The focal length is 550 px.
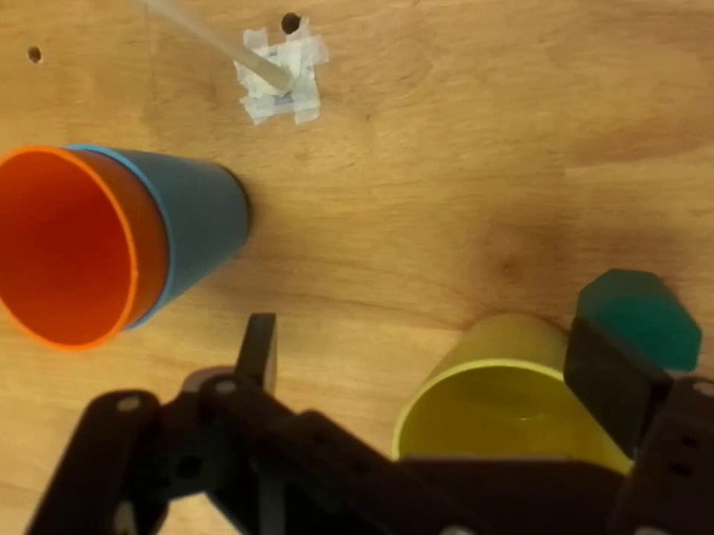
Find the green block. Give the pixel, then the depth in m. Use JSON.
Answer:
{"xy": [642, 315], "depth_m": 0.202}

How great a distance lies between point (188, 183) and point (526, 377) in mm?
177

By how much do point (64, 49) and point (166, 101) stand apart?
7.2cm

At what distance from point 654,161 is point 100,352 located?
0.32 metres

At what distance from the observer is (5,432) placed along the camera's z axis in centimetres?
38.5

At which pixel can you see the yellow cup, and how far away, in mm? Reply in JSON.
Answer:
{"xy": [501, 409], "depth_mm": 265}

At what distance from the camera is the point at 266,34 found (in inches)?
10.20

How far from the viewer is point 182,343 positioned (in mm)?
318

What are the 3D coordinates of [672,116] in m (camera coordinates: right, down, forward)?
(0.121, -0.058, 0.220)

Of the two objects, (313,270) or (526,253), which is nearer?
(526,253)

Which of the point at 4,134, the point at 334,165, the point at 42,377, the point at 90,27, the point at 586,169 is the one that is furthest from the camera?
the point at 42,377

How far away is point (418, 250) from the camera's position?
0.26 meters

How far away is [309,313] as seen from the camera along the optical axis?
0.29 meters

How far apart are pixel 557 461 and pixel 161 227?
15.5 centimetres

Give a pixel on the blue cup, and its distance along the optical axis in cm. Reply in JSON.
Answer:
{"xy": [204, 207], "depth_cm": 23.2}

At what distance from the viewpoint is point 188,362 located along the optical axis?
0.32 m

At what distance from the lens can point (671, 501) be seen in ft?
0.26

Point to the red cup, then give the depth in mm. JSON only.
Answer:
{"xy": [55, 245], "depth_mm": 232}

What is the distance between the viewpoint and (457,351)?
211mm

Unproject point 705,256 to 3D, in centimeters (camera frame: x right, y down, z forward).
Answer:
(13.8, -0.4, 22.8)
